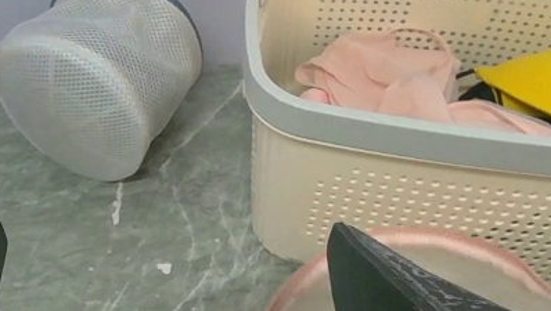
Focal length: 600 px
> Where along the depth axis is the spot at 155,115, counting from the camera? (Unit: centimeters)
Its depth is about 50.9cm.
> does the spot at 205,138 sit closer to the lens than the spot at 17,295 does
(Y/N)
N
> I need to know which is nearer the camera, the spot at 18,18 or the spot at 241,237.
I'd say the spot at 241,237.
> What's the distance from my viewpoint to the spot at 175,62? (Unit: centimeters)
Estimated at 53.3cm.
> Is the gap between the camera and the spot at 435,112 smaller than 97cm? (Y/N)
Y
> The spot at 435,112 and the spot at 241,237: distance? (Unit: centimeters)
Somewhere around 19.3cm.
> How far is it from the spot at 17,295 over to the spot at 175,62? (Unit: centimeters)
They're about 24.4cm apart.
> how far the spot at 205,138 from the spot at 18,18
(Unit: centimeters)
About 25.0cm apart.
